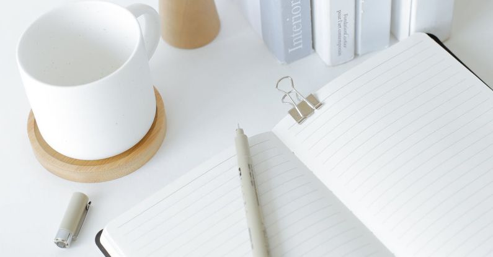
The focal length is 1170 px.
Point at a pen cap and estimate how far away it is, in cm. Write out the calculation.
Position in the image: (71, 219)
Edge pixels: (60, 246), (82, 193)
Span in pixels = sqrt((82 - 60)^2 + (246 - 193)^2) = 57 px
True span ≈ 3.8 cm
Depth = focal length * true span / span in pixels = 1170 * 3.8 / 57 = 78.0 cm
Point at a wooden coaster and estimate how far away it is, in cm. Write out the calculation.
Position in the image: (100, 165)
Edge pixels: (39, 161), (161, 143)
Span in pixels = sqrt((161 - 39)^2 + (161 - 143)^2) = 123 px
True span ≈ 8.4 cm
Depth = focal length * true span / span in pixels = 1170 * 8.4 / 123 = 79.9 cm
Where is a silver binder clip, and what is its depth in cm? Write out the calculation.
Position in the image: (302, 102)
Edge pixels: (277, 80), (310, 114)
Span in pixels = sqrt((310 - 277)^2 + (114 - 80)^2) = 47 px
True span ≈ 3.1 cm
Depth = focal length * true span / span in pixels = 1170 * 3.1 / 47 = 77.2 cm
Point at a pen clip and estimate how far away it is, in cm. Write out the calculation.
Position in the image: (81, 221)
Edge pixels: (73, 239), (89, 201)
Span in pixels = sqrt((89 - 73)^2 + (239 - 201)^2) = 41 px
True span ≈ 2.8 cm
Depth = focal length * true span / span in pixels = 1170 * 2.8 / 41 = 79.9 cm
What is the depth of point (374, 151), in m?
0.75
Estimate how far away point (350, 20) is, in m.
0.83
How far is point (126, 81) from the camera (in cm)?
75.1
